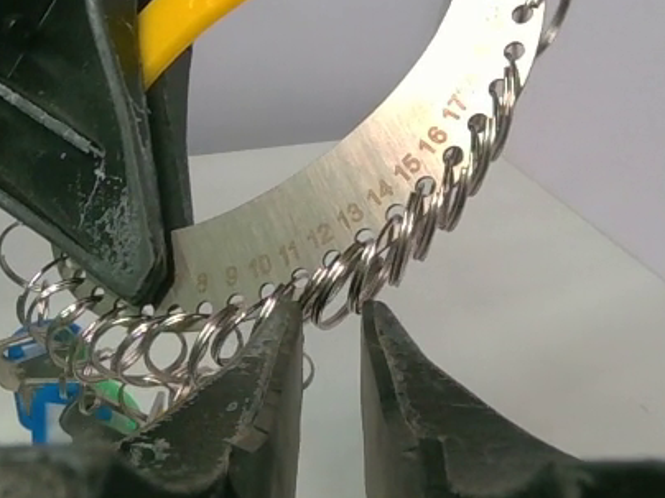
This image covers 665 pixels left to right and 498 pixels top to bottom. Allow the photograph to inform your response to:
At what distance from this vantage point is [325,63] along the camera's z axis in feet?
2.765

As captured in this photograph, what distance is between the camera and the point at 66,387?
187mm

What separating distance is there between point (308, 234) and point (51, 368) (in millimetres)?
88

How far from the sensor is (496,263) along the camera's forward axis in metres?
0.689

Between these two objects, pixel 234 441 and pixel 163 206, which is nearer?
pixel 234 441

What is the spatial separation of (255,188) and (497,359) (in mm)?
295

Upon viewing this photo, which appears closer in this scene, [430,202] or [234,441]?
[234,441]

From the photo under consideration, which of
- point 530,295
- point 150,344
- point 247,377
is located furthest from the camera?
point 530,295

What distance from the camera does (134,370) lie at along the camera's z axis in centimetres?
18.0

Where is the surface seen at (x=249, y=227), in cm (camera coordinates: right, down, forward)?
(-1.8, -0.5, 15.8)

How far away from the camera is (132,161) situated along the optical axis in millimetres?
163

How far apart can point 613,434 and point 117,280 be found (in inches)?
18.59

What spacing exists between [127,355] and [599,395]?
48.3cm

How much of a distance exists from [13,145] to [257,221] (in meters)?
0.073

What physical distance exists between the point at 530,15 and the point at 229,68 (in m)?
0.676

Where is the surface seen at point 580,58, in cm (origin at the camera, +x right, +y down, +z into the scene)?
(26.8, -20.7, 75.6)

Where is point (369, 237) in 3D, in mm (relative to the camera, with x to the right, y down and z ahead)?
(8, -2, 145)

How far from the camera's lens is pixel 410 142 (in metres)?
0.143

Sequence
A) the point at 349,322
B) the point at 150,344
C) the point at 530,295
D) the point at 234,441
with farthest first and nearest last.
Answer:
the point at 530,295 > the point at 349,322 > the point at 150,344 > the point at 234,441

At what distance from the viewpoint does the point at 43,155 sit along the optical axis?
17.7 centimetres

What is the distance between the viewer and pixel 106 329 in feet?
0.575

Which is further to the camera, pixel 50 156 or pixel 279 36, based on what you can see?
pixel 279 36

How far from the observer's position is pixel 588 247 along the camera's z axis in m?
0.748
